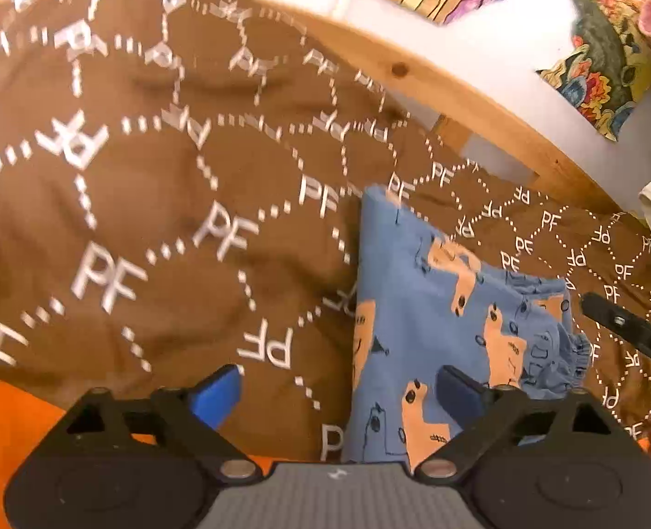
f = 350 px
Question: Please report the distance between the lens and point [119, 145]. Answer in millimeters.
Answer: 142mm

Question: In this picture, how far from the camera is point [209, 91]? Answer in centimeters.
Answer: 20.2cm

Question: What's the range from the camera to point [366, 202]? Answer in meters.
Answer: 0.239m

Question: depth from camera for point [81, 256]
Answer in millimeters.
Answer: 125mm

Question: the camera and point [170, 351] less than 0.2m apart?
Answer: Yes

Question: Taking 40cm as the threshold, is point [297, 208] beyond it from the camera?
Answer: No

